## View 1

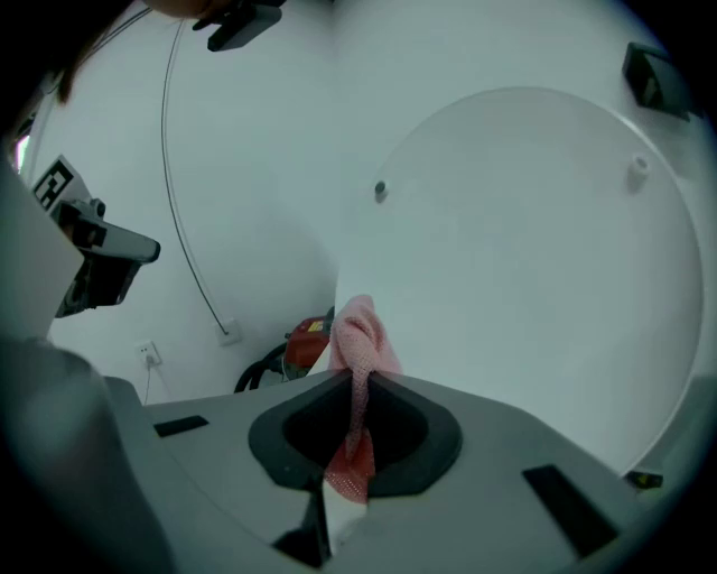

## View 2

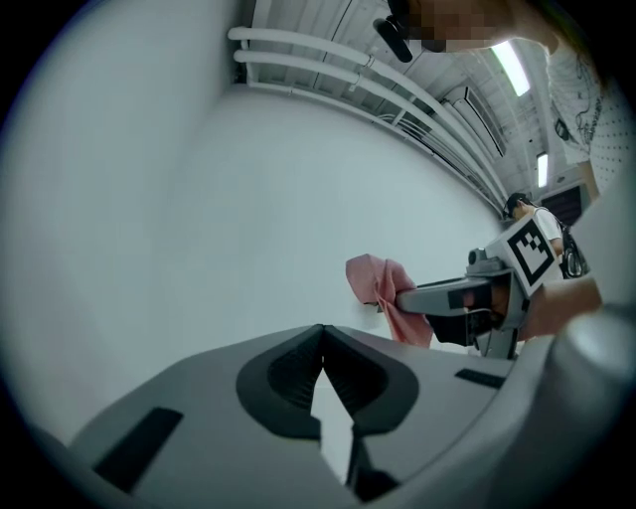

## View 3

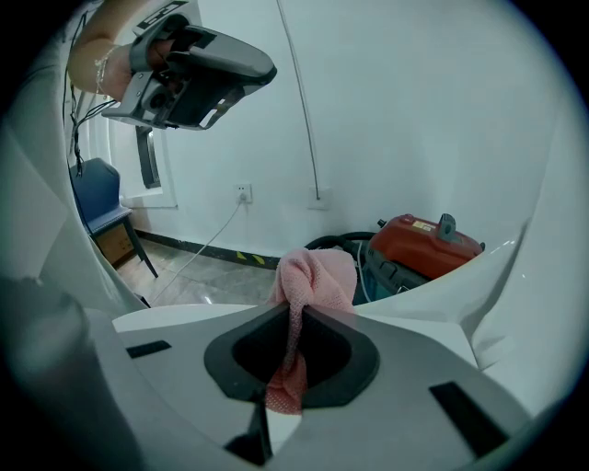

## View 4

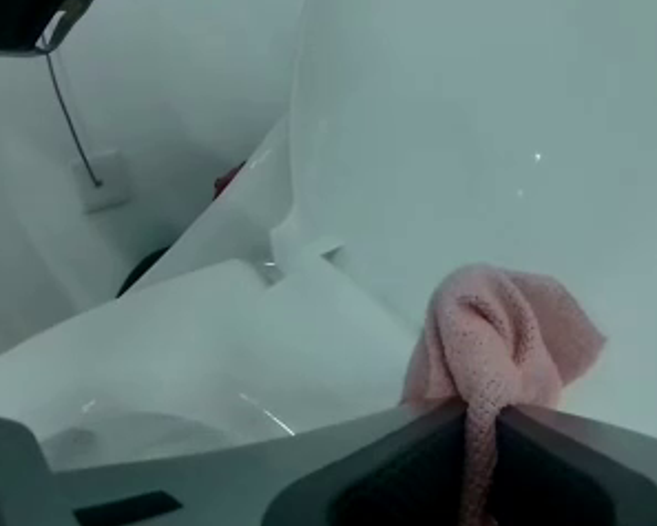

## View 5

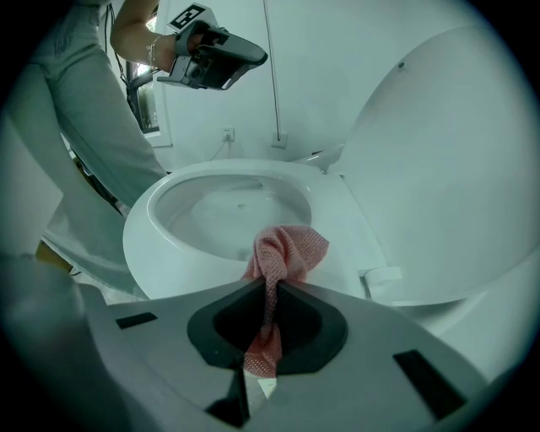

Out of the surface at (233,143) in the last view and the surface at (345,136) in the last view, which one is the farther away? The surface at (233,143) in the last view
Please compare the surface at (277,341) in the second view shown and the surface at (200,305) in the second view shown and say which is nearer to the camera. The surface at (277,341) in the second view shown
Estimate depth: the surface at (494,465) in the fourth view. 3.3 inches
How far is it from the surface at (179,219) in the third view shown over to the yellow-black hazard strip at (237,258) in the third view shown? 19.9 inches
